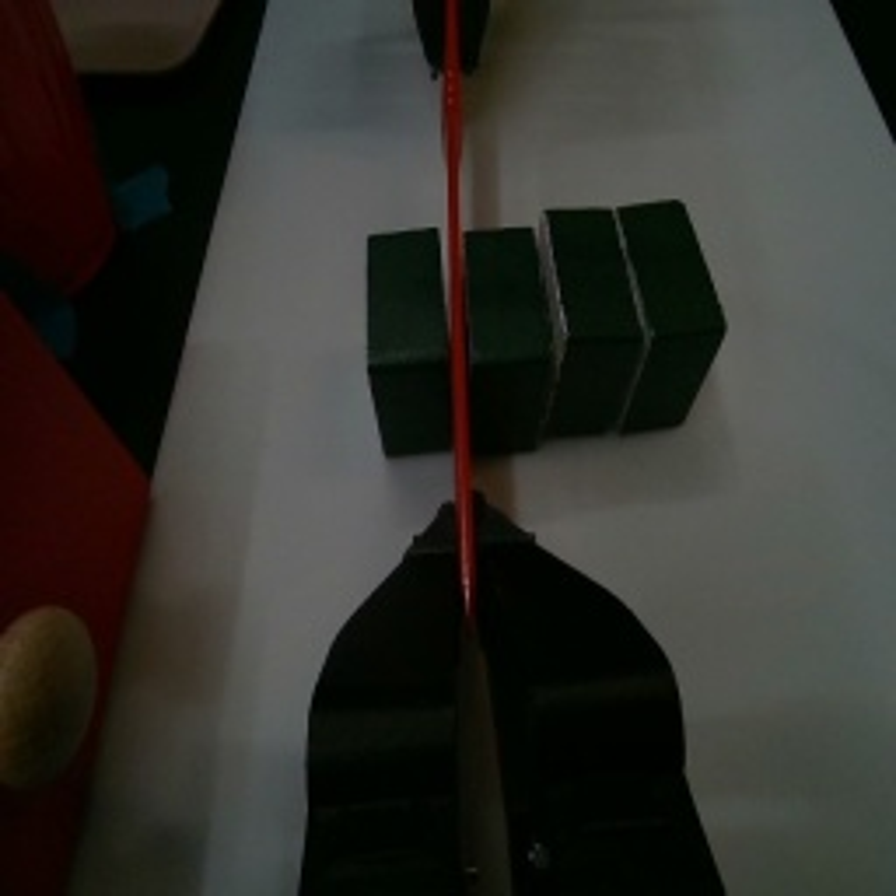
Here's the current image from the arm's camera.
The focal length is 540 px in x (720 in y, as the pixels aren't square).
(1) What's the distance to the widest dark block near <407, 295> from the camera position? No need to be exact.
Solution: The camera sees the widest dark block near <407, 295> at a depth of 15 cm.
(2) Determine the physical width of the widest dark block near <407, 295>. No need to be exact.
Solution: Width-wise, the widest dark block near <407, 295> comes in at 2 cm.
